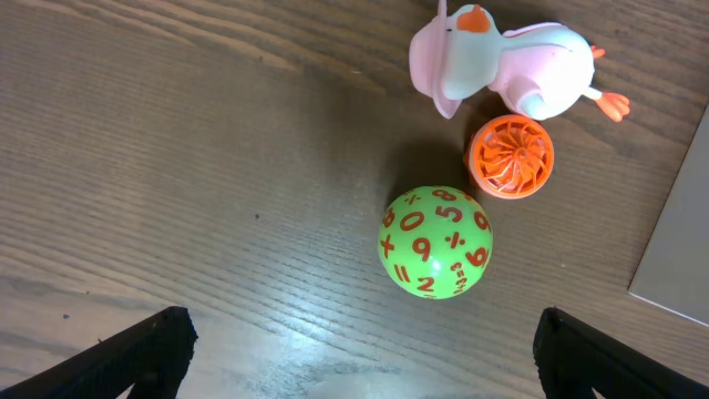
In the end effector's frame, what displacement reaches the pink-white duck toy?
right 9.5 cm, up 5.4 cm, forward 13.9 cm
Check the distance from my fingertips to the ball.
9.8 cm
